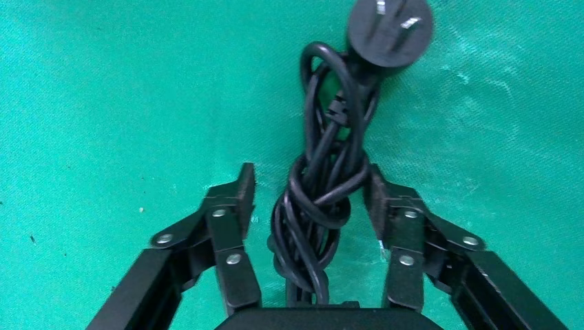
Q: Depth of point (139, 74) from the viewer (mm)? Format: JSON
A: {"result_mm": 168}
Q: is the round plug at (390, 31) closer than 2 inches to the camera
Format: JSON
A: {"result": false}
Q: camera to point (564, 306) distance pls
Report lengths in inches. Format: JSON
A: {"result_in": 6.6}
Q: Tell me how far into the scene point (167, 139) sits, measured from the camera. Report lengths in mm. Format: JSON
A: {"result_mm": 174}
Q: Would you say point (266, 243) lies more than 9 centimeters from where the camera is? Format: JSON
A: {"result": true}
